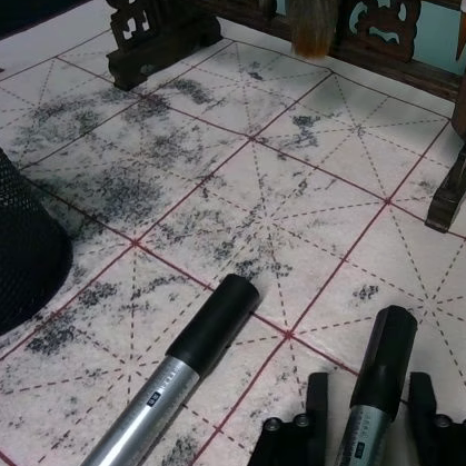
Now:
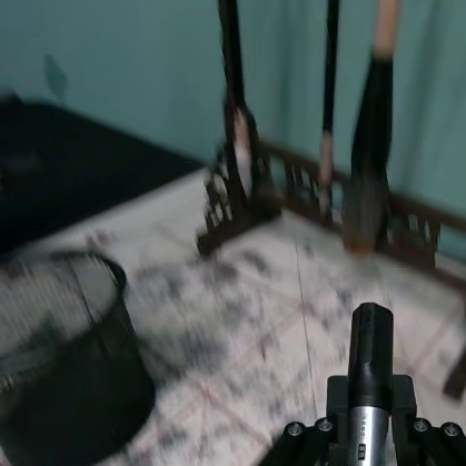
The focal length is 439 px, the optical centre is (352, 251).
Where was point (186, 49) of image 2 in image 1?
out of view
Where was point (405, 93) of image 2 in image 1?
out of view
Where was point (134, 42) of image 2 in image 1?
out of view
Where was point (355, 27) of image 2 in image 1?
out of view
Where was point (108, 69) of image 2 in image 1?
out of view
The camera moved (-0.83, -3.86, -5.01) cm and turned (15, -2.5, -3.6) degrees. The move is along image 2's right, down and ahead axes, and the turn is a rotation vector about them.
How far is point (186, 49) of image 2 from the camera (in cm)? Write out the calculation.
Match in image 1: out of view, so can't triangulate
Depth ≈ 49.7 cm
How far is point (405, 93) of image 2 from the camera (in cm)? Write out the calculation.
Match in image 1: out of view, so can't triangulate
Depth ≈ 39.0 cm
